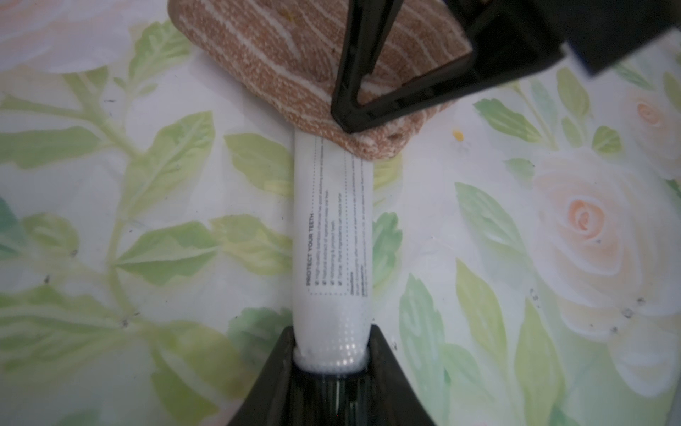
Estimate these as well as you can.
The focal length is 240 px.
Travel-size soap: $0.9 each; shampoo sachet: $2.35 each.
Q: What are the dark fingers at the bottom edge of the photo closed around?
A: They are closed around the end of the white tube.
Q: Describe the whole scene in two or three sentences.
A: A white tube with small printed text lies on a surface patterned with pale roses and green leaves. A brown cloth with light stripes covers one end of it. Black gripper parts reach in from the top and bottom of the view.
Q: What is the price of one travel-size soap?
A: $0.9
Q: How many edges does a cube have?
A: 12 edges
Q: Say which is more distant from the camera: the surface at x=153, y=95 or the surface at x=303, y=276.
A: the surface at x=153, y=95
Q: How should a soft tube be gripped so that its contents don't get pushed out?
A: Gently, without squeezing hard
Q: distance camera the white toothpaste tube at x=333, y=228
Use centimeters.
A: about 9.7 cm
